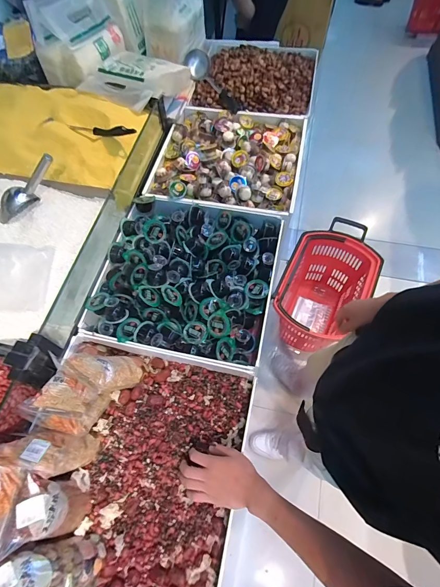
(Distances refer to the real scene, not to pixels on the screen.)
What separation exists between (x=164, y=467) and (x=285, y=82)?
1.214 metres

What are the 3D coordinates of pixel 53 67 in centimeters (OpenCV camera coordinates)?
(-53.0, -71.6, 98.5)

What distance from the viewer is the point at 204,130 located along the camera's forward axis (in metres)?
0.965

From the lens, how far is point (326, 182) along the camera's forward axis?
2.260 meters

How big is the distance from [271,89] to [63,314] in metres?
0.975

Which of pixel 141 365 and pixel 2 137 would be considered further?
pixel 2 137

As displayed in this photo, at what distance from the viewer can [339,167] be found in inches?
91.04

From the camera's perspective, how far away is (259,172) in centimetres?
90.6

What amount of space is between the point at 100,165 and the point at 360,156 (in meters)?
2.129

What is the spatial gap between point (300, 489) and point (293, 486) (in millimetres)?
25

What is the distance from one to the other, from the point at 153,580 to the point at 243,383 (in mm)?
362

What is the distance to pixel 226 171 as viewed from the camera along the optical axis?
872 millimetres

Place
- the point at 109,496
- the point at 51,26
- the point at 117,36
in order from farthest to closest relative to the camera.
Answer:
the point at 117,36 → the point at 51,26 → the point at 109,496

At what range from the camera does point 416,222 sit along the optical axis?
2.123 metres

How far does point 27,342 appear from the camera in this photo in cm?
55.9

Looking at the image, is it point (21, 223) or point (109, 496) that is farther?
point (21, 223)

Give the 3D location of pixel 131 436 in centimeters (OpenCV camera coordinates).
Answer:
(-17.3, 28.1, 59.2)

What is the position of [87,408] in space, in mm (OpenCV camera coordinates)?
(-247, 215, 561)

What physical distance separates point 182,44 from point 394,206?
172.9 centimetres

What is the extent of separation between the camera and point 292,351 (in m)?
1.556

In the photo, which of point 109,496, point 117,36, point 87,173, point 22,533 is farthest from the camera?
point 117,36

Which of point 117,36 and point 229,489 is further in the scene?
point 117,36

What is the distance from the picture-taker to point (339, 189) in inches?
87.55
